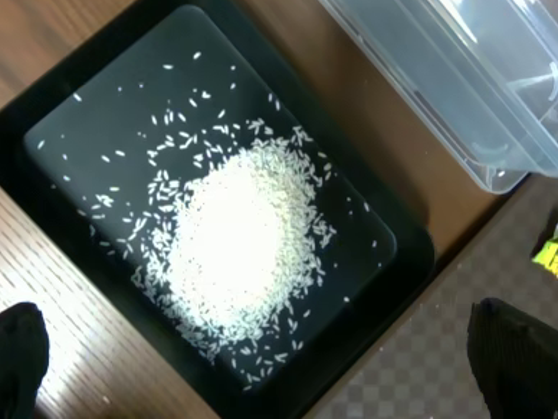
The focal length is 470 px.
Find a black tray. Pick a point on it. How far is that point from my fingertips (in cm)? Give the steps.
Where the fingertips would meet: pixel (249, 326), depth ~ 9.5 cm
Black tray: pixel (79, 117), depth ~ 32.6 cm
Forward = object depth - fingertip depth = 32.6 - 9.5 = 23.1 cm
Right of the fingertips ~ -12.1 cm
Down from the fingertips ~ -6.4 cm
Straight-line distance = sqrt(forward**2 + right**2 + down**2) = sqrt(23.1**2 + (-12.1)**2 + (-6.4)**2) = 26.9 cm
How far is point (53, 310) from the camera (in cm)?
32.3
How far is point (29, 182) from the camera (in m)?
0.320
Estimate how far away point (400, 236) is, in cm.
35.6
